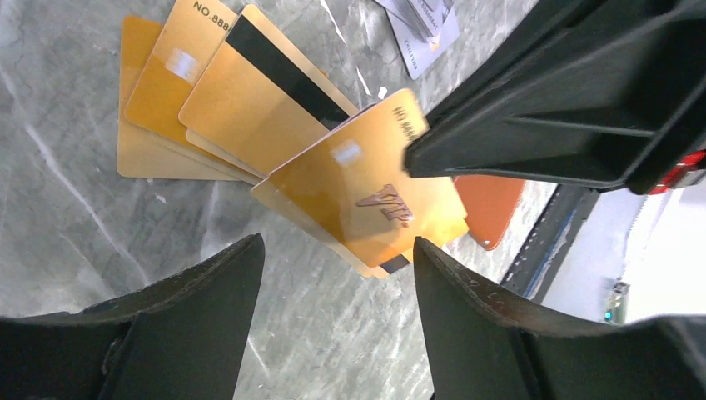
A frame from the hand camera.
From the gripper's fingertips, is the orange-gold VIP credit card at pixel column 375, row 207 at most 10 millimetres away in a straight line? Return JSON. Answer: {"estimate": false}
Does the gold card at pixel column 263, row 106 lie more than 100 millimetres away from the gripper's fingertips in a direct line? Return JSON. Answer: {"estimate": false}
